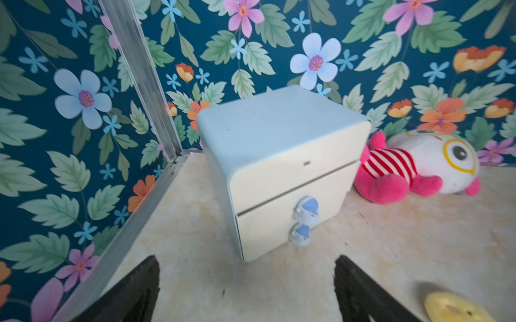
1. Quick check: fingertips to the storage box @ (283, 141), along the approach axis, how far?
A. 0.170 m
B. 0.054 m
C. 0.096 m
C
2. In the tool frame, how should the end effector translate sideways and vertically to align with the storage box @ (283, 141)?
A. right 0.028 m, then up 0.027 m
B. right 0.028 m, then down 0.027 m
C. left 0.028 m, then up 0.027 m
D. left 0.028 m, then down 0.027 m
A
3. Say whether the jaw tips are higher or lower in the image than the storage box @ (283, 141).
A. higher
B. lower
B
